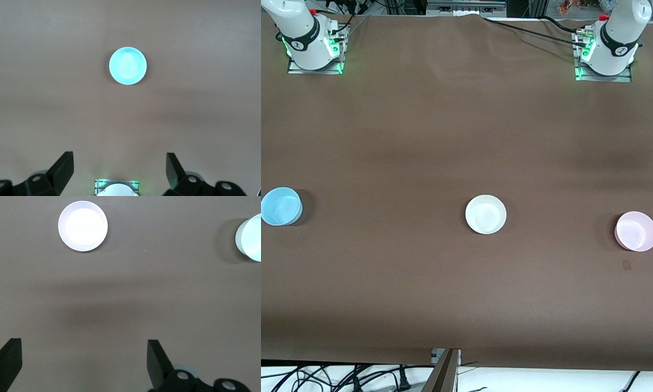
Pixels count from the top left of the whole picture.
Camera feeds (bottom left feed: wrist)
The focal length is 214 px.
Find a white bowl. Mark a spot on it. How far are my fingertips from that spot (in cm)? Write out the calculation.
Where the fingertips would meet: pixel (85, 343), depth ≈ 16.4 cm
White bowl: pixel (256, 237), depth ≈ 53.8 cm
Forward = object depth − fingertip depth = 53.8 − 16.4 = 37.4 cm
Right of the fingertips ≈ 41.3 cm
Down from the fingertips ≈ -12.8 cm
Total distance = √(forward² + right² + down²) = √(37.4² + 41.3² + (-12.8)²) = 57.2 cm
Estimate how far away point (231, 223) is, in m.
0.542
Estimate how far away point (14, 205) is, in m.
0.546
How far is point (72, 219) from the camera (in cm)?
54.5
